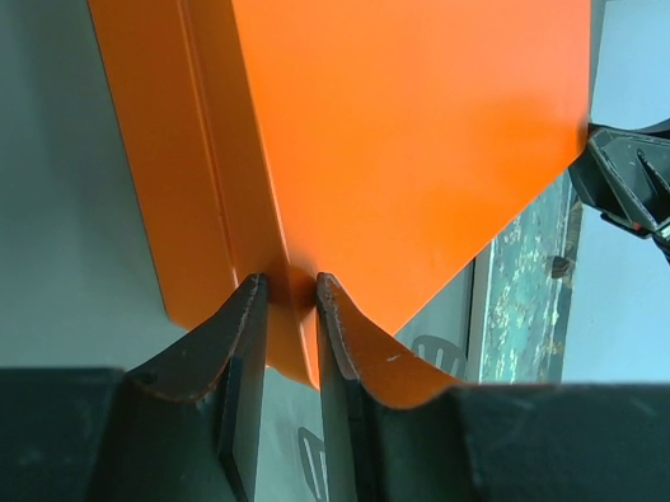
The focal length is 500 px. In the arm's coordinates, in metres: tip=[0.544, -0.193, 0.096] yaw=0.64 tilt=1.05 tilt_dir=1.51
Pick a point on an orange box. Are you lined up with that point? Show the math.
Orange box: pixel (347, 94)
Going straight down, the gripper lands at: (290, 285)
Gap right in the image ≈ 0.020 m
Gap up in the image ≈ 0.057 m
Image right, in the arm's axes = (cos(yaw), sin(yaw)) = (cos(0.64), sin(0.64)) = (0.802, 0.597)
Image up, in the arm's axes = (-sin(yaw), cos(yaw)) = (-0.597, 0.802)
Move = gap right · image right + gap up · image up = 0.020 · (0.802, 0.597) + 0.057 · (-0.597, 0.802) = (-0.018, 0.058) m
New position = tip + move = (0.544, -0.193) + (-0.018, 0.058) = (0.526, -0.135) m
Length of the move = √((-0.018)² + 0.058²) = 0.061 m
Lined up (within 0.02 m)? 0.061 ≥ 0.02, so no
